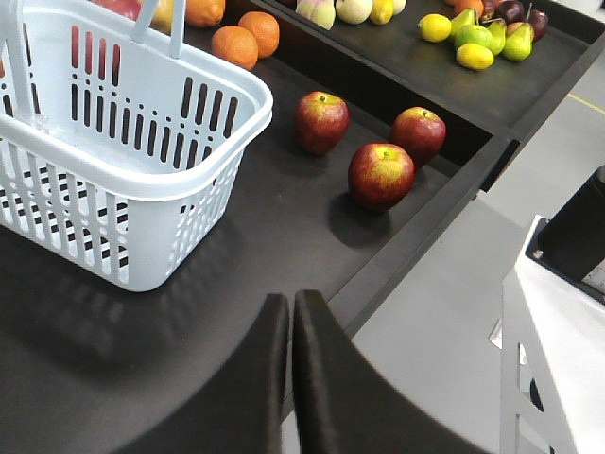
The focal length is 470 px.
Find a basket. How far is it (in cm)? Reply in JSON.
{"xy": [129, 125], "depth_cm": 52.2}
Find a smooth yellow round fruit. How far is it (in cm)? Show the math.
Position in the image: (475, 57)
Edges: (457, 51), (493, 62)
Size in the image = √((493 - 457)² + (62 - 51)²) = 38 px
True size ≈ 8.1 cm
Distance = focal length × true size / size in the image = 470 × 8.1 / 38 = 100.2 cm
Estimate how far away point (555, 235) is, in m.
0.454
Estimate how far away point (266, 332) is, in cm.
9.4
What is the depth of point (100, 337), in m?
0.376
